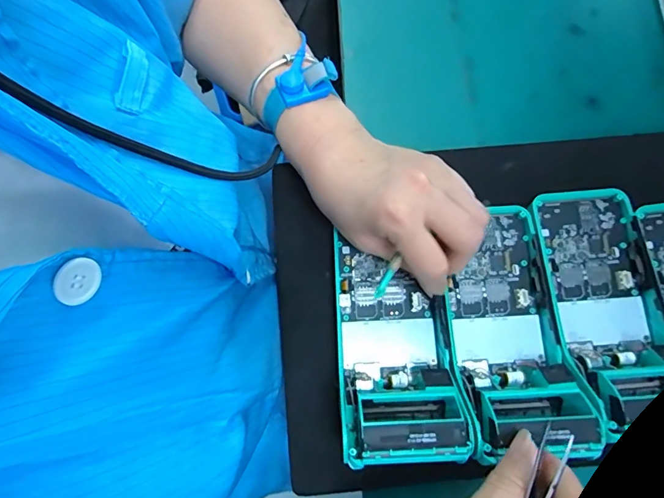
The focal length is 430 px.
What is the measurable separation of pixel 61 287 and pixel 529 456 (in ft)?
0.793

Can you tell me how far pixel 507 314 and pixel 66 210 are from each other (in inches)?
11.34

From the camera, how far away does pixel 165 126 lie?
0.767ft

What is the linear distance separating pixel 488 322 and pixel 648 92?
265mm

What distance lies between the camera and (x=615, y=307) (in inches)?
12.57

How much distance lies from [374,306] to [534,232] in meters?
0.136

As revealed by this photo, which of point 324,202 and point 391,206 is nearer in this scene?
point 391,206

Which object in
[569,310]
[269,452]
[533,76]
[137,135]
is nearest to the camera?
[137,135]

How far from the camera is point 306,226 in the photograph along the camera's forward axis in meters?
0.346

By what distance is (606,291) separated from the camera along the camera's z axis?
0.321 m

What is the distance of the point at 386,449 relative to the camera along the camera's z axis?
0.247 meters

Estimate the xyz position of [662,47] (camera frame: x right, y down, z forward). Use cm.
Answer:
(30.4, -18.5, 39.3)

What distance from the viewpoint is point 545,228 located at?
1.086 feet

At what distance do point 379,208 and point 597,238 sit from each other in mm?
191

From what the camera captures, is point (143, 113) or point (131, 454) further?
point (143, 113)

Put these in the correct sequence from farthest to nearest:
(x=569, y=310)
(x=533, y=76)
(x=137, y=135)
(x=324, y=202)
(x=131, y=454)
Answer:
(x=533, y=76) > (x=569, y=310) > (x=324, y=202) > (x=137, y=135) > (x=131, y=454)

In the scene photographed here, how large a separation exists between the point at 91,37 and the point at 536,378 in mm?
326

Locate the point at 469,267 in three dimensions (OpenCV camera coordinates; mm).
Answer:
(105, 14, 325)

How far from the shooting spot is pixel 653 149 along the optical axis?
359 millimetres

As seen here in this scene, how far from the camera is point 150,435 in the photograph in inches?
8.15

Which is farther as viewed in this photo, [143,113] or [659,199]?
[659,199]

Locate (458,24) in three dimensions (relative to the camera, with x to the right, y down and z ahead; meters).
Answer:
(0.117, -0.207, 0.394)

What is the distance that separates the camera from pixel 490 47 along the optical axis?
391 millimetres
